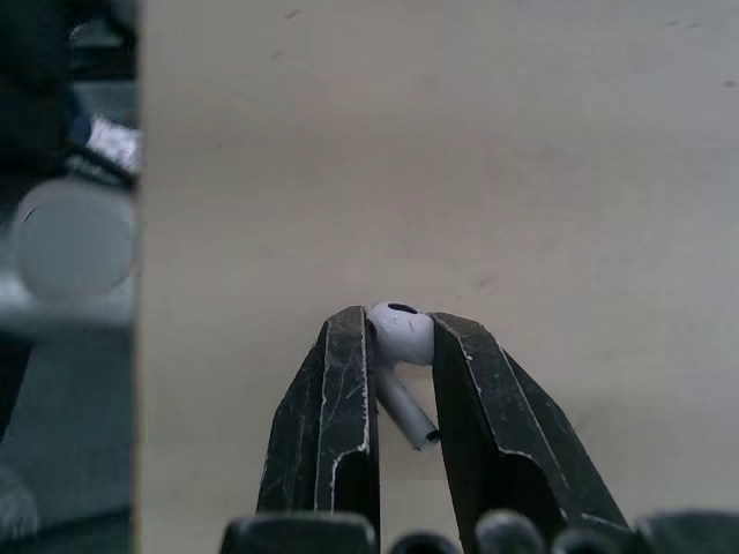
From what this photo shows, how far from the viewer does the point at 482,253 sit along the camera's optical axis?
0.369ft

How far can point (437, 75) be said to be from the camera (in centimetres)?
12.0

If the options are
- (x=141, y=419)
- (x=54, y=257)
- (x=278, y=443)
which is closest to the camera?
(x=278, y=443)

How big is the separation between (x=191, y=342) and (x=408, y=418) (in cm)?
5.0

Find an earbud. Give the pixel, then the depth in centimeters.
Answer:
(401, 335), 9.1 centimeters

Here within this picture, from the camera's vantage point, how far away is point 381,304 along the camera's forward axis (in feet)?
0.32

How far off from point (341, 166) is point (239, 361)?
0.05 metres

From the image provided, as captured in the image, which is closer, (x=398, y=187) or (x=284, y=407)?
(x=284, y=407)

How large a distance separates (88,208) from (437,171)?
0.708ft

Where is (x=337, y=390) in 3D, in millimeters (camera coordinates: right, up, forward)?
(-5, -17, 67)

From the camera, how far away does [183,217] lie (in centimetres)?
10.7

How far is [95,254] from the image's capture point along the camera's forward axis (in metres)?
0.24

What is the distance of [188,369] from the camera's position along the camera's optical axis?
9.9 centimetres

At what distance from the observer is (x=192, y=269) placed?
0.10 metres

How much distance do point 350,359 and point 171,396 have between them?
48 mm

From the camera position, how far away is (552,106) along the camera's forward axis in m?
0.12

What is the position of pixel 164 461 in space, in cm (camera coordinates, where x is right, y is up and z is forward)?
(-4.3, -3.8, 9.3)

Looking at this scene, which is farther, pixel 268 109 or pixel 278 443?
pixel 268 109
